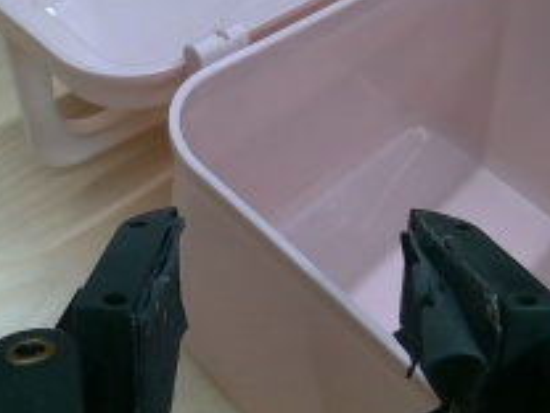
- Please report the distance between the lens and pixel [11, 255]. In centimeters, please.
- Depth: 25.7 cm.
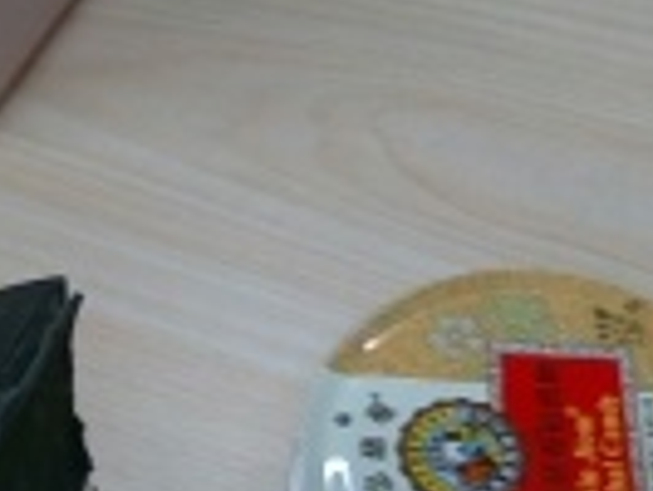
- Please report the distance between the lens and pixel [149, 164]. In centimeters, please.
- Depth: 22.3 cm.
